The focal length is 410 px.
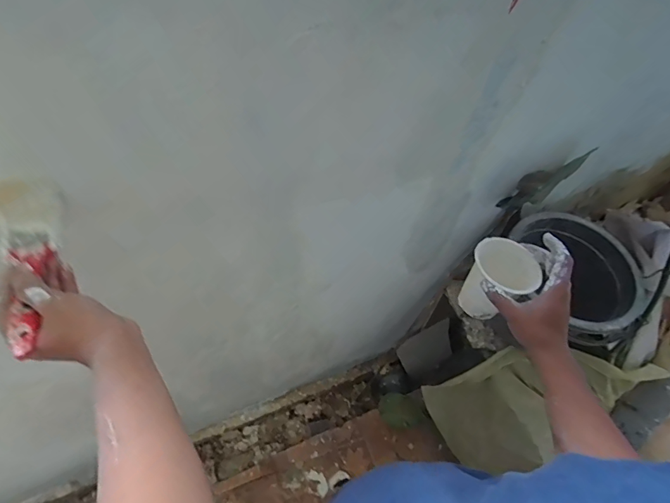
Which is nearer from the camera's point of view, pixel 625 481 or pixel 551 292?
pixel 625 481

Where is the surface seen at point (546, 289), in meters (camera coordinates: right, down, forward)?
(0.263, 0.048, 0.507)

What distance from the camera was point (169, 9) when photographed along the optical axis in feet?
1.174

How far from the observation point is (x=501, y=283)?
1.739 feet

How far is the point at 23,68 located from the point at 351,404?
1529 millimetres

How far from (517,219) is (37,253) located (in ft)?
2.967

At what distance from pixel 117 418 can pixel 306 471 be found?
46.27 inches

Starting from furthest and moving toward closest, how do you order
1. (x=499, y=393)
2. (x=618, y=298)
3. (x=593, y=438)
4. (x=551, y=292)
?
(x=499, y=393) > (x=618, y=298) > (x=551, y=292) > (x=593, y=438)

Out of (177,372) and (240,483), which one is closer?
(177,372)

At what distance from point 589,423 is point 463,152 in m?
0.440

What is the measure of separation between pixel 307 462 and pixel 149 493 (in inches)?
46.26

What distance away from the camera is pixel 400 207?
2.625ft

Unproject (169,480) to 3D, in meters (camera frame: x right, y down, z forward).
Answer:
(-0.135, 0.186, 0.332)

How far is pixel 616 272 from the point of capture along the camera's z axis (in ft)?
3.122

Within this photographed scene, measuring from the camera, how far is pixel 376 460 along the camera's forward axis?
136.9cm

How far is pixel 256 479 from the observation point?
1.331 metres

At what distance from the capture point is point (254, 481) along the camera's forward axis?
1.326 m

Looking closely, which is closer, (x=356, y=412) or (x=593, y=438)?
(x=593, y=438)

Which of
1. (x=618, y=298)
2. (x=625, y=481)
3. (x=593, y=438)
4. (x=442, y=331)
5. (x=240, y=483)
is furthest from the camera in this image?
(x=442, y=331)

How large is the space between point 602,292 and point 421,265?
1.350ft

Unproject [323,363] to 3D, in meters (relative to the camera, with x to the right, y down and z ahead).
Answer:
(-0.037, 0.373, 1.358)

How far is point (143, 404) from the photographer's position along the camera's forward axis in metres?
0.364

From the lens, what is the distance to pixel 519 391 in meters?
1.021
